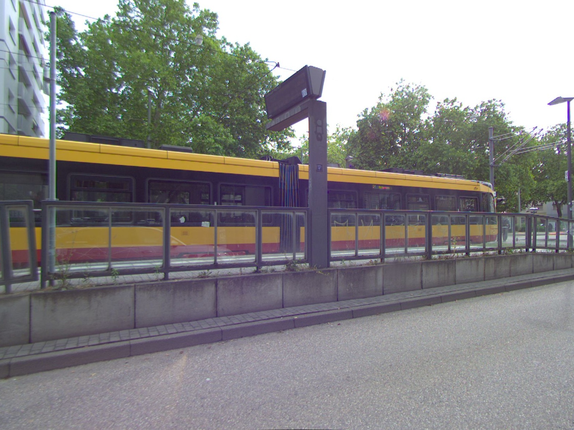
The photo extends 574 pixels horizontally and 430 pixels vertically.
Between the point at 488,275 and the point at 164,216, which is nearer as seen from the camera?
the point at 164,216

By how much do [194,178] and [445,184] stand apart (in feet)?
37.6

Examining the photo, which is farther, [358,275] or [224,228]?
[224,228]

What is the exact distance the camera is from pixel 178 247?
406 inches

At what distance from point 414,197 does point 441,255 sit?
39.0ft

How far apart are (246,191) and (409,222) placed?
22.8 ft

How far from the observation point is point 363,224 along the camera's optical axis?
44.4 ft

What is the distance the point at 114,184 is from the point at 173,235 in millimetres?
3283

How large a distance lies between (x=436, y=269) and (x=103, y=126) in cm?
2763

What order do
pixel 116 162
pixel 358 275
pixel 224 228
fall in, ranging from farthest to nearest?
1. pixel 224 228
2. pixel 116 162
3. pixel 358 275

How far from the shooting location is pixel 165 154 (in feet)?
33.5

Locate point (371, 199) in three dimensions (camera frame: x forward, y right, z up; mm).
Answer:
(16100, 3875, 672)

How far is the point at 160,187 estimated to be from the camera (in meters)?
12.5

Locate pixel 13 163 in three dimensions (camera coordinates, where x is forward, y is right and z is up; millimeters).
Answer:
(8604, -6419, 1150)

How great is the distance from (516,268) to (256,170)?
7746mm

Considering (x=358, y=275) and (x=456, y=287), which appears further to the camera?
(x=456, y=287)

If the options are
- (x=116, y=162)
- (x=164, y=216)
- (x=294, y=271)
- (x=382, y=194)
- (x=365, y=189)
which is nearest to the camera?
(x=164, y=216)

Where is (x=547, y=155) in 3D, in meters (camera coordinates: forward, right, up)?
(76.08, 57.92, 12.66)

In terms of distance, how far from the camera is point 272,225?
460 inches

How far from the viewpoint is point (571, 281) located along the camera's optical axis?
7820 mm

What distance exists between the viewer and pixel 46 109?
405 cm

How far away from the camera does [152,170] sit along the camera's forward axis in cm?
1004

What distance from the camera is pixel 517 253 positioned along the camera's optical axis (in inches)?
327
